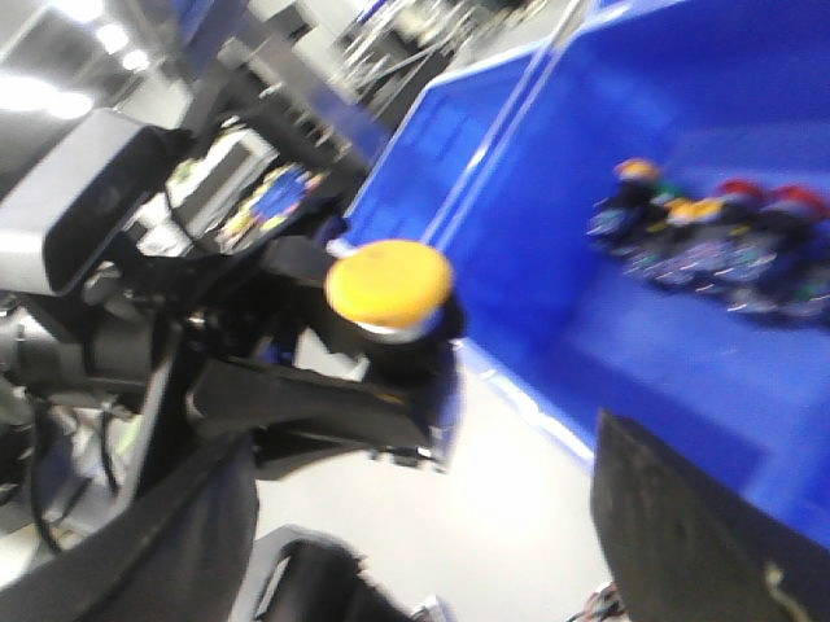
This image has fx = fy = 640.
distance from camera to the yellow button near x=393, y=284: 7 inches.
